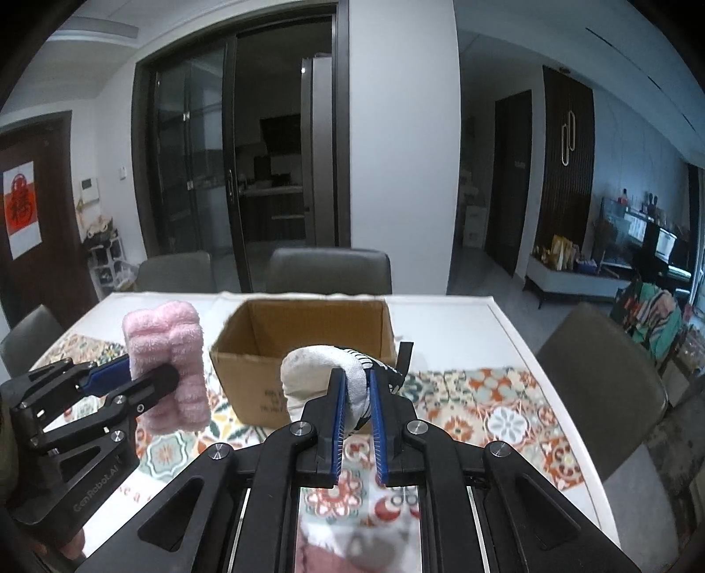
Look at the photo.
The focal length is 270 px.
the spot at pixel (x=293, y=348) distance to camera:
470 millimetres
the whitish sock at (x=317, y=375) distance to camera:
127 millimetres
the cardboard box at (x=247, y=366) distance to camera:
305 millimetres
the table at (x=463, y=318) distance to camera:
650 millimetres
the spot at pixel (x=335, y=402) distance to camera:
93 millimetres
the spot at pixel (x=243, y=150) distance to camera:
3175 millimetres
